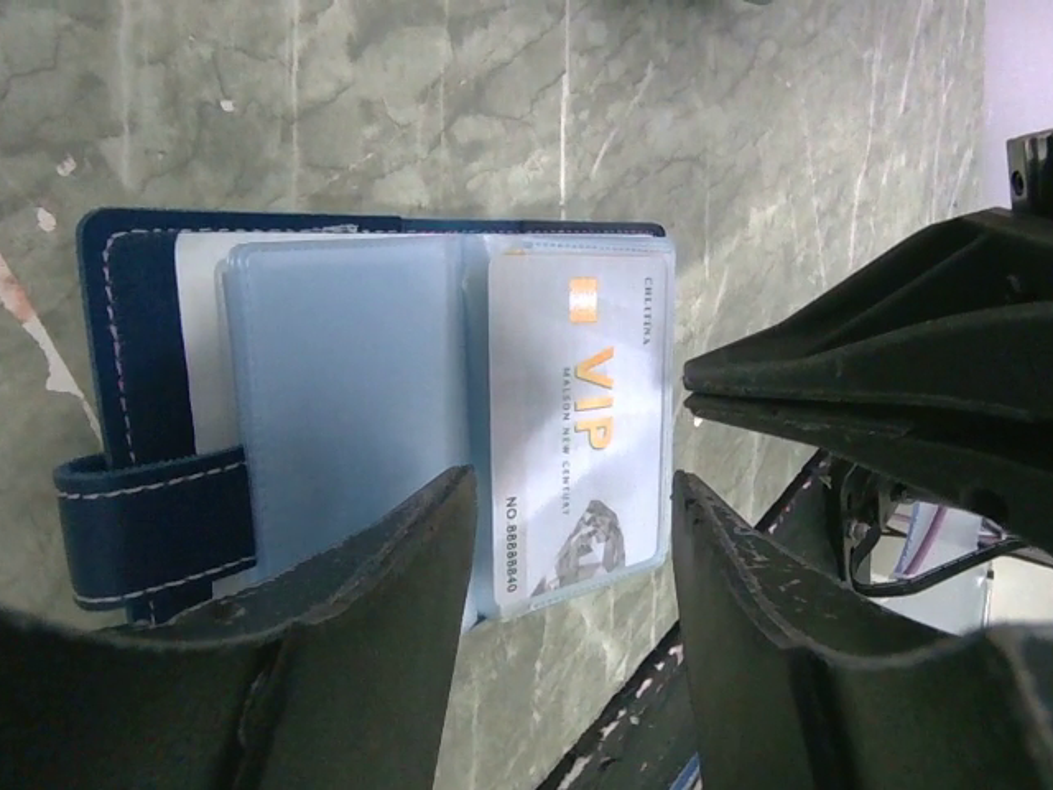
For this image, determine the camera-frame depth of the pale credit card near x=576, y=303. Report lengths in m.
0.172 m

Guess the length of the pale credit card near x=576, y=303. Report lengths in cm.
8.8 cm

